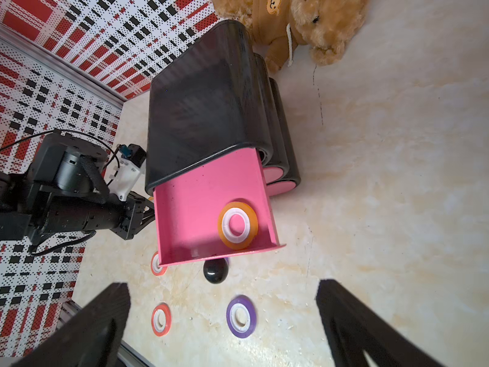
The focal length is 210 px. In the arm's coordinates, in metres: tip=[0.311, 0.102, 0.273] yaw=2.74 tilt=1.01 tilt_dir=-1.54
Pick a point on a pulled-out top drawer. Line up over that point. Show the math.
Pulled-out top drawer: at (188, 206)
Where the gripper would land: (324, 283)
Gap right in the picture ≈ -0.149 m
Gap up in the picture ≈ 0.100 m
Picture right, in the arm's axes = (cos(yaw), sin(yaw)) = (cos(2.74), sin(2.74)) = (-0.920, 0.391)
Picture up, in the arm's axes = (-sin(yaw), cos(yaw)) = (-0.391, -0.920)
Move = gap right × picture right + gap up × picture up = -0.149 × (-0.920, 0.391) + 0.100 × (-0.391, -0.920) = (0.098, -0.150) m
Goal = tip + move = (0.311, 0.102) + (0.098, -0.150) = (0.409, -0.048) m
Distance to move = √(0.098² + (-0.150)²) = 0.179 m
Lined up to begin with (within 0.02 m)? 0.179 ≥ 0.02, so no
